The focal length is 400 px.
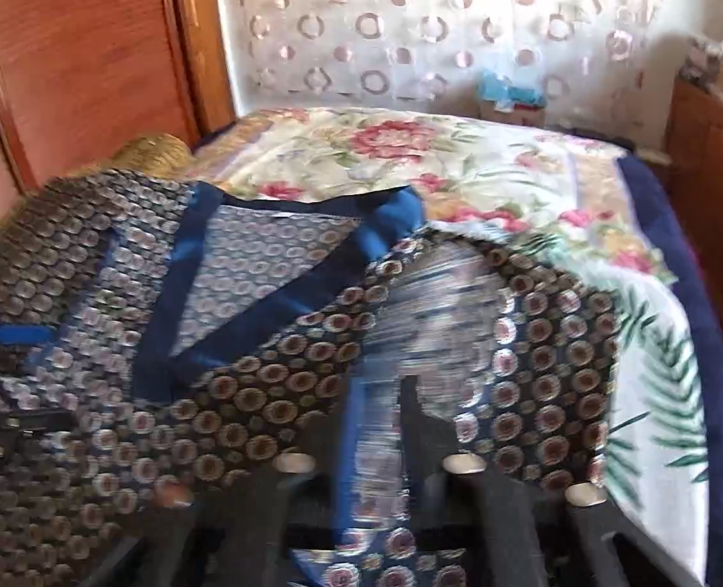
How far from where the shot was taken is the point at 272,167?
1021 mm

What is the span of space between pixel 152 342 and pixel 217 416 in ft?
0.27

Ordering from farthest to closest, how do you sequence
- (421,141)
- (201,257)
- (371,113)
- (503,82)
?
(503,82) → (371,113) → (421,141) → (201,257)

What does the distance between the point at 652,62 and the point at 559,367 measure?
73.47 inches

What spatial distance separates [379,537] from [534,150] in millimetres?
1137

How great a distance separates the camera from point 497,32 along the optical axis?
4.659ft

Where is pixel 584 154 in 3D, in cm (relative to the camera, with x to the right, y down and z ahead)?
(66.1, -41.4, 100.5)

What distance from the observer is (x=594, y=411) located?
0.550 ft

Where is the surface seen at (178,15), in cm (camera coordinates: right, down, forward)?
(-60.4, -88.4, 94.7)

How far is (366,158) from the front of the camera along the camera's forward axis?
102.9cm

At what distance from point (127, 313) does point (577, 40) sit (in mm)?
1874

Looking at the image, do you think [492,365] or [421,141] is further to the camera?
[421,141]

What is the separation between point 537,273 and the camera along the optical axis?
24.6cm

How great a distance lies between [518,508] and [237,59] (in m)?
2.33

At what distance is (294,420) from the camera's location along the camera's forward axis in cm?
20.2

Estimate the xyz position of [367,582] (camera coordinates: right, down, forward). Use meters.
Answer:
(0.001, 0.120, 0.134)

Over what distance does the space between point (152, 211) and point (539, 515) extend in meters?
0.38

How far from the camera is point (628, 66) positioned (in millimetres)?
1252

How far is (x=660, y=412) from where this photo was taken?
173 millimetres

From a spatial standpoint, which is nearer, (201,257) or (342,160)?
(201,257)

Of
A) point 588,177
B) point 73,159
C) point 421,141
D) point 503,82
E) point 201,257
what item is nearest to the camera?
point 201,257

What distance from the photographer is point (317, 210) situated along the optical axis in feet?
1.14

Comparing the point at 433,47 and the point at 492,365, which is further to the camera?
the point at 433,47
